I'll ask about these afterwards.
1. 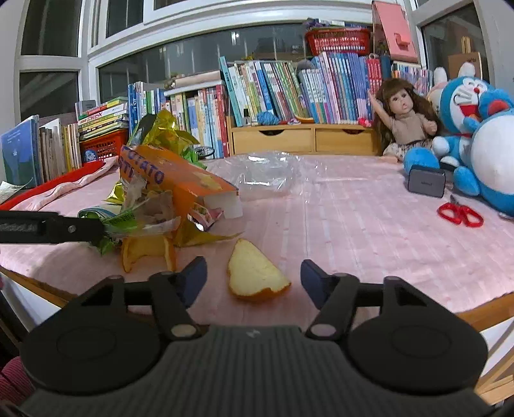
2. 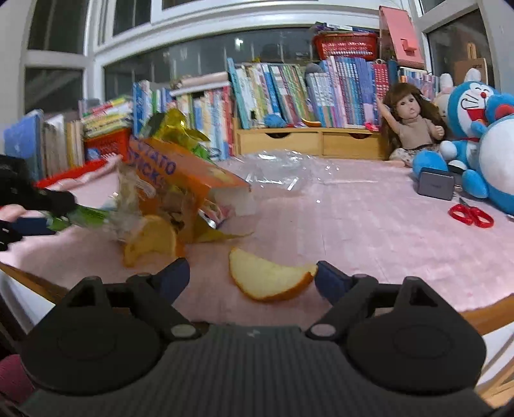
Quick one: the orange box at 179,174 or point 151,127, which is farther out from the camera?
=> point 151,127
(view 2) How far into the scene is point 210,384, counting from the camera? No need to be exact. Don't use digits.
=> thirty-eight millimetres
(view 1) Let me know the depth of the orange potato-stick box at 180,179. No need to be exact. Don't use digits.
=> two hundred nineteen millimetres
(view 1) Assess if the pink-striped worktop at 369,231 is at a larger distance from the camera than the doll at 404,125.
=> no
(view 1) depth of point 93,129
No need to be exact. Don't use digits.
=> seven hundred twelve millimetres
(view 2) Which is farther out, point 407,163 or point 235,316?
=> point 407,163
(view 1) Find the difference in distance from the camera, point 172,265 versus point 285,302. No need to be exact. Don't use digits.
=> forty-three millimetres
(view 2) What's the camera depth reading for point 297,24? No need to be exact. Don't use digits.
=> seven hundred two millimetres
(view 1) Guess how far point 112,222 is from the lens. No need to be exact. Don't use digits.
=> one hundred eighty-eight millimetres
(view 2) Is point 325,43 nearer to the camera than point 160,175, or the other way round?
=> point 160,175
